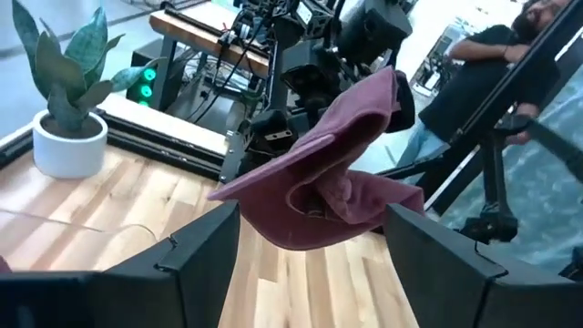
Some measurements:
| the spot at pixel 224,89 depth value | 269.4 cm. |
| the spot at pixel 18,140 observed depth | 46.9 cm. |
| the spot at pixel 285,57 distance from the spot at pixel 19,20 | 37.2 cm. |
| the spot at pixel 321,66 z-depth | 30.8 cm. |
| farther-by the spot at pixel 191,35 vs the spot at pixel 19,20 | 108.0 cm. |
